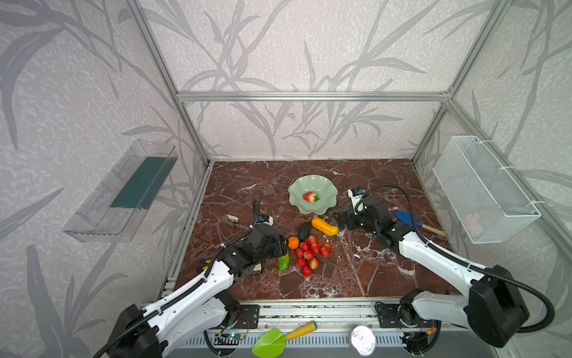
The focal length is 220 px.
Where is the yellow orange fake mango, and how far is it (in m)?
(331, 231), 0.924 m
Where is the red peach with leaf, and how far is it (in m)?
(311, 197), 1.030 m
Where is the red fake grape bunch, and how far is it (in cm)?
(309, 251), 83.8 cm
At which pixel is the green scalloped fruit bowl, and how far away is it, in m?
(323, 188), 1.083 m
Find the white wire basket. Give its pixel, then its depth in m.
(479, 208), 0.803 m
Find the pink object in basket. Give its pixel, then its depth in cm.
(472, 222), 75.2 cm
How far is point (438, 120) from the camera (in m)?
1.05
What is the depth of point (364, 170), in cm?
120.2
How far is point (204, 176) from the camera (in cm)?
120.6
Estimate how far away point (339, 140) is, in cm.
119.2
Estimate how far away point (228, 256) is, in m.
0.57
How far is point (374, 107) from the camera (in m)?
1.04
